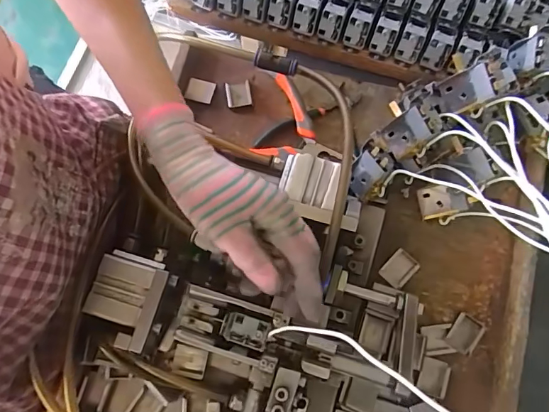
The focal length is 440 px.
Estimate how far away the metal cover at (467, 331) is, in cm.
42.0
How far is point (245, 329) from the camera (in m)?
0.352
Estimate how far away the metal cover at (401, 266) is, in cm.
43.8
